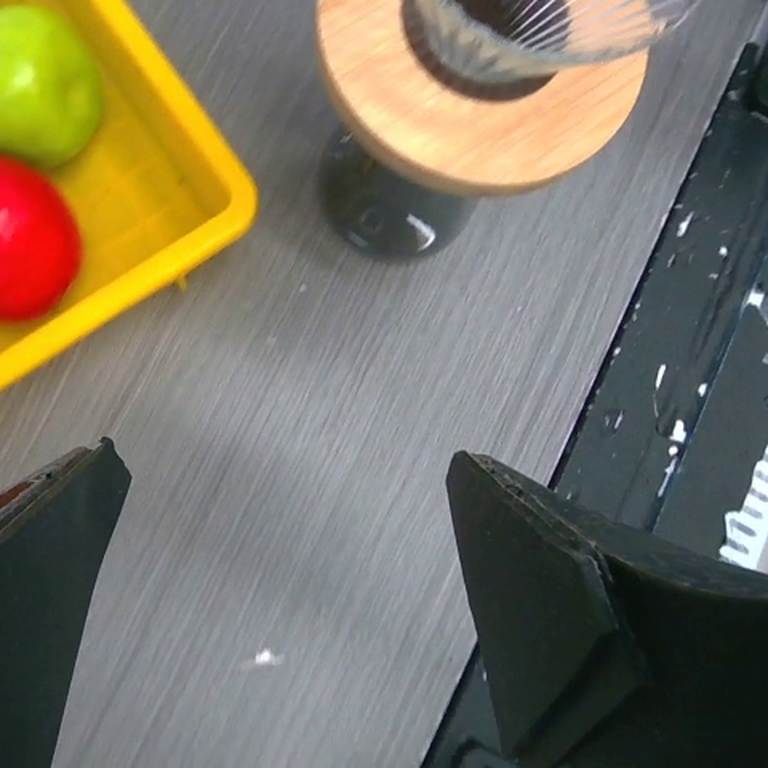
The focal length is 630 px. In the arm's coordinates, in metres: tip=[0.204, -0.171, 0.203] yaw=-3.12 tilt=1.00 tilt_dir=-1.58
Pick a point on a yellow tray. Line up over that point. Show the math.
Yellow tray: pixel (204, 189)
Where the gripper would land: (267, 465)
Gap right in the picture: about -0.033 m
Gap up in the picture: about 0.141 m
Picture right, in the arm's axes = (cos(yaw), sin(yaw)) = (cos(-3.12), sin(-3.12)) = (-1.000, -0.022)
Picture up, in the arm's axes = (-sin(yaw), cos(yaw)) = (0.022, -1.000)
Move = gap right * picture right + gap up * picture up = -0.033 * (-1.000, -0.022) + 0.141 * (0.022, -1.000) = (0.036, -0.140) m
New position = tip + move = (0.204, -0.171) + (0.036, -0.140) = (0.240, -0.311) m
Distance to move = sqrt(0.036^2 + (-0.140)^2) = 0.145 m
Lined up to begin with (within 0.02 m)? 0.145 >= 0.02, so no
